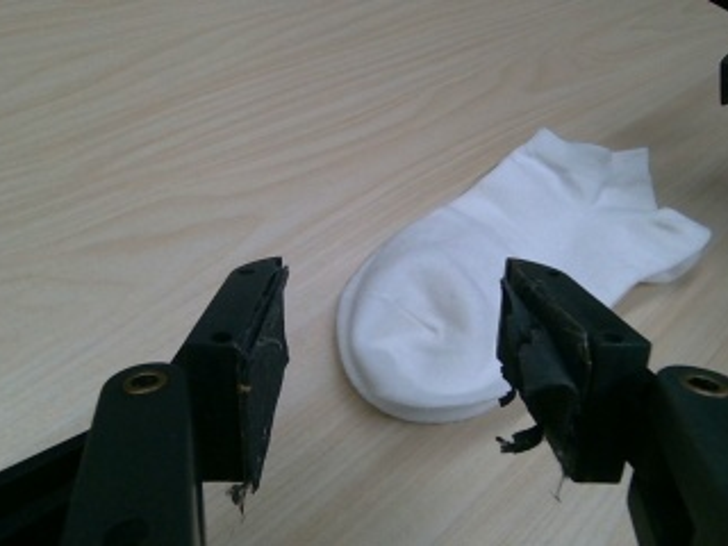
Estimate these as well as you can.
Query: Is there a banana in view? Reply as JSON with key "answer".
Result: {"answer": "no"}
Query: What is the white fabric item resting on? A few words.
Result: a light wood-grain surface
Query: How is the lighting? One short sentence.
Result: The lighting is soft and somewhat dim.
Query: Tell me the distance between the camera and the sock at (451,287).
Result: 0.181 m.
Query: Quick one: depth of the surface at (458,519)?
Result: 0.150 m.
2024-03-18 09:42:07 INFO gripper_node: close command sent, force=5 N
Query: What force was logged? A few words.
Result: 5 N
